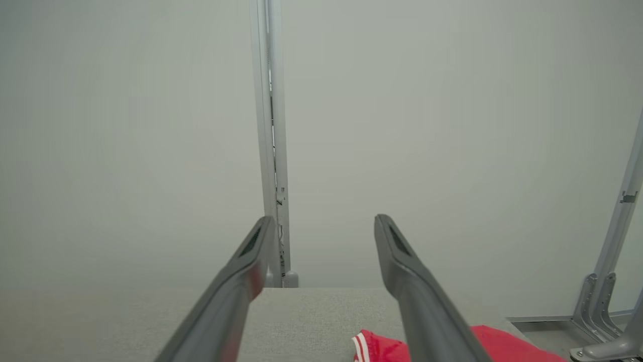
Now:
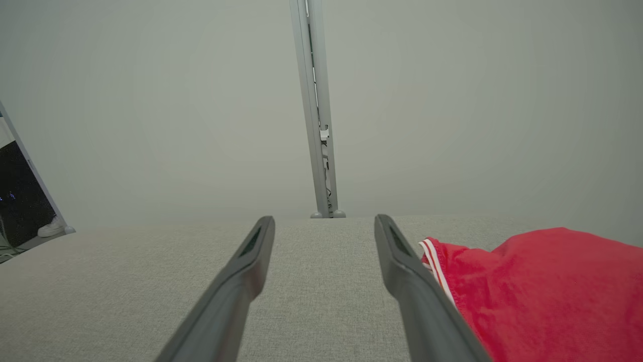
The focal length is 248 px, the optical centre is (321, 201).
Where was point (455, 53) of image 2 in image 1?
[400, 134]
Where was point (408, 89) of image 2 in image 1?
[359, 161]
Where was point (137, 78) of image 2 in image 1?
[88, 124]
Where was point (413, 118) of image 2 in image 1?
[364, 187]
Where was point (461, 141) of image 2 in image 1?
[407, 210]
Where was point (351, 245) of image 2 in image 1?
[290, 328]
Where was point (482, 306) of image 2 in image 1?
out of view
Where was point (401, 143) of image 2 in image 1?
[353, 209]
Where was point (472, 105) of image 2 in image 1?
[416, 179]
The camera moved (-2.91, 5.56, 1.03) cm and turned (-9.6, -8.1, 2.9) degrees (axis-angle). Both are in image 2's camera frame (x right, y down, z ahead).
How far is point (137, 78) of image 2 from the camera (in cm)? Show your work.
In image 1: (88, 124)
Lens distortion: too large to triangulate
Depth by eye ≈ 67.3 cm
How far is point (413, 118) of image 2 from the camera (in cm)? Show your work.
In image 1: (364, 187)
Lens distortion: small
Without the rotation = (364, 187) rotated by (9.6, 8.1, -2.9) degrees = (401, 140)
Shift in y = 140 - 118 = 22 px
Pixels from centre = 140 - 201 = -61 px
Depth = (focal length * move down - pixels from centre * move ahead) / shift = (248 * 5.56 - (-61) * 1.03) / 22 = (1378.88 - (-62.83)) / 22 = 1441.71 / 22 = 65.5 cm
